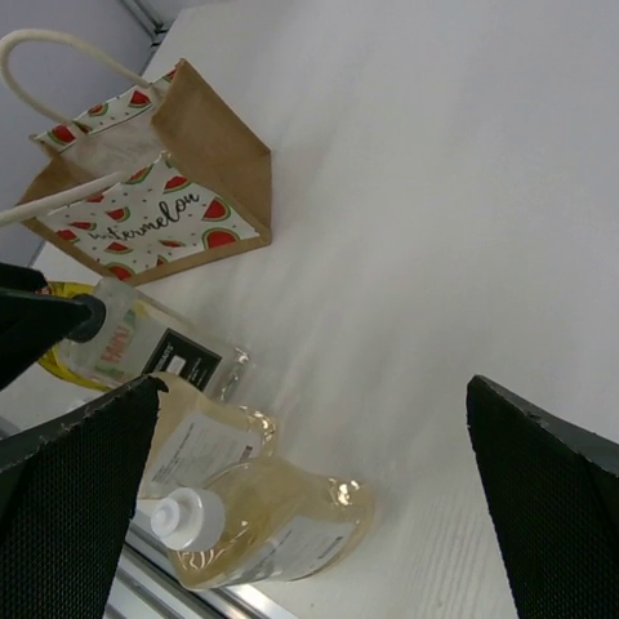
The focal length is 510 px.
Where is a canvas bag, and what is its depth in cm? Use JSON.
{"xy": [151, 190], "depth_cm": 46.8}
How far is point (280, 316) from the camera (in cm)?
50.5
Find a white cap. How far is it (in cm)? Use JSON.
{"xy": [188, 519], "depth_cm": 25.2}
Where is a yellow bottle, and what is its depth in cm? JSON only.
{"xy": [266, 521], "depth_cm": 27.6}
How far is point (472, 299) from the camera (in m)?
0.423
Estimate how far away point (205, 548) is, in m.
0.257
